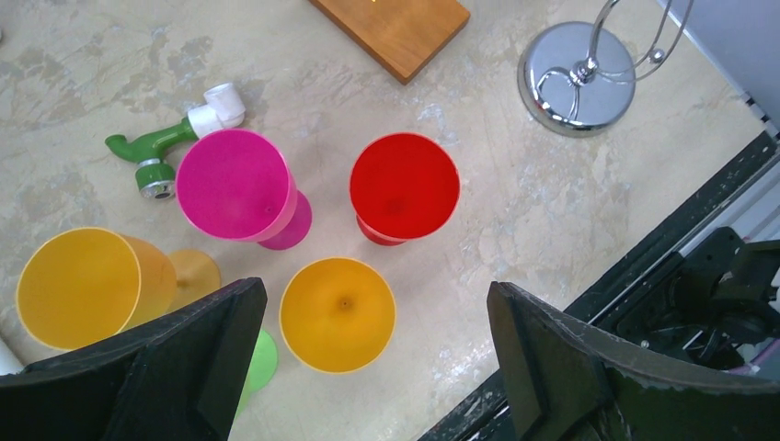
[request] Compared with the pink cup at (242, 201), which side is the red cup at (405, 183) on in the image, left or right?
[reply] right
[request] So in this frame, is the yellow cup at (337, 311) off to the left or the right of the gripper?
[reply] left
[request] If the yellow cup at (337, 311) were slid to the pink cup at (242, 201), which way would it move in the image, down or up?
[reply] up
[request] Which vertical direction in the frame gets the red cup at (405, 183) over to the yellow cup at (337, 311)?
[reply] down
